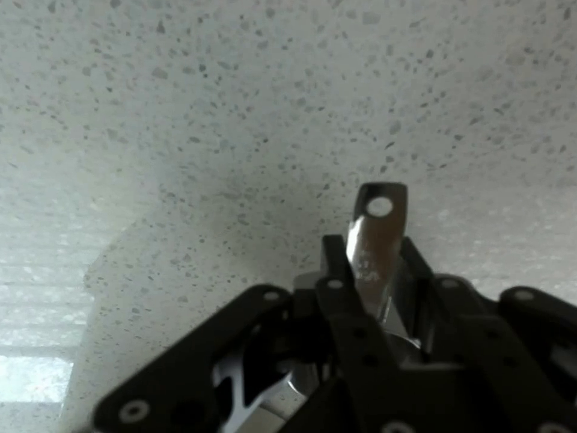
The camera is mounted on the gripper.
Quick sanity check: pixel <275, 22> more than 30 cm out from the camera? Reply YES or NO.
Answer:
NO
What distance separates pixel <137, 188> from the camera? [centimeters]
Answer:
19.7
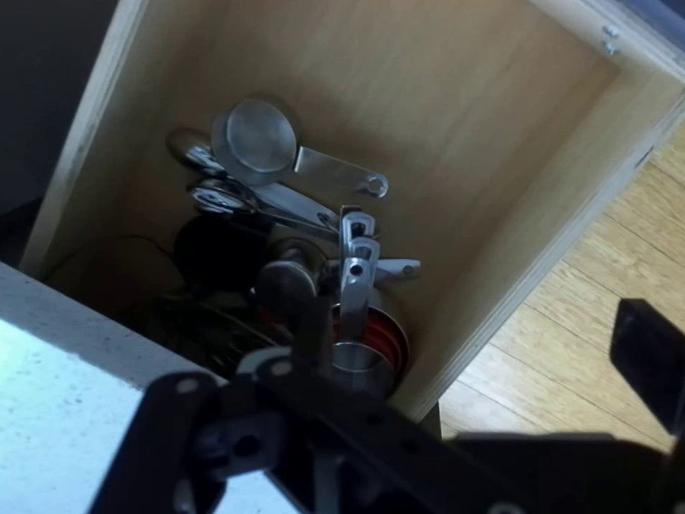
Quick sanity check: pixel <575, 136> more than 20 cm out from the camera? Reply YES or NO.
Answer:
YES
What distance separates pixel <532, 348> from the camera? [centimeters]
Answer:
116.1
